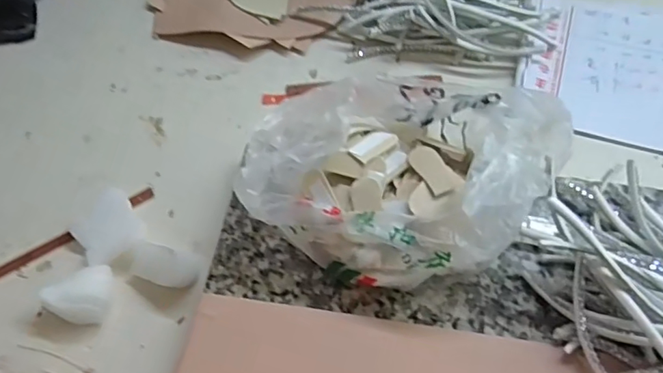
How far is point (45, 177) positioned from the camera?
41.5 centimetres

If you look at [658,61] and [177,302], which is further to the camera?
[658,61]

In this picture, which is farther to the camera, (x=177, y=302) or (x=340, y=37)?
(x=340, y=37)

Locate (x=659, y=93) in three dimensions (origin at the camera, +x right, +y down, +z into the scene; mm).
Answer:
(272, -77, 445)

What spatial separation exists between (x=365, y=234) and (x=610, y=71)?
29.0cm

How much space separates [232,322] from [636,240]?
254 millimetres

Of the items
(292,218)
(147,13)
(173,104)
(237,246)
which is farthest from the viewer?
(147,13)

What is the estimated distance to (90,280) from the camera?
1.165ft

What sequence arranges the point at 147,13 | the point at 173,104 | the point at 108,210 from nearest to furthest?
the point at 108,210 < the point at 173,104 < the point at 147,13

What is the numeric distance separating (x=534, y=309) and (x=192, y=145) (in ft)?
0.910

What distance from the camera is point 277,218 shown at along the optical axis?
0.320 metres

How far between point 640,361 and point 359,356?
159mm

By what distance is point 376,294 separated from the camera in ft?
1.105

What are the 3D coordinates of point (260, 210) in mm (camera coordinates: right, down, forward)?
(-42, 14, 317)

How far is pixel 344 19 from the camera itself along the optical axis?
48.6 cm

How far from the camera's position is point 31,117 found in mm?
443

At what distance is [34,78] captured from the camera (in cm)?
46.5

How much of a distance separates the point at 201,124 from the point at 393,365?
9.65 inches

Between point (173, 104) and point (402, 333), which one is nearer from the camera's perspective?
point (402, 333)

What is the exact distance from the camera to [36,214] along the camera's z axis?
0.395 meters

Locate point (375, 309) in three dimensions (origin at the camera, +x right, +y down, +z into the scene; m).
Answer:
(0.027, 0.076, 0.332)

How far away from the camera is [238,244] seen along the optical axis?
1.164ft

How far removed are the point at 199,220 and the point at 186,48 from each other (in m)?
0.175
